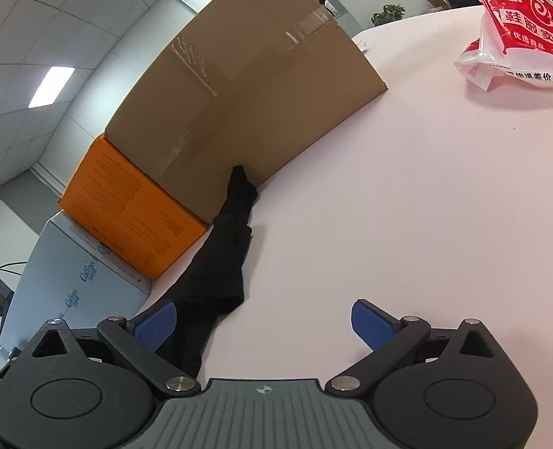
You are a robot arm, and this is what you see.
Need to know if the brown cardboard box at pixel column 240, row 97 is further from the camera than the grey-blue box at pixel column 79, row 281.
no

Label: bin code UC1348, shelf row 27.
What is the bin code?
The bin code is UC1348.

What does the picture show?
A tilted view past two dark gripper fingers shows a pale table with boxes in a row, some crumpled black cloth, and a red and white plastic bag.

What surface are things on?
A pale, pinkish-white tabletop

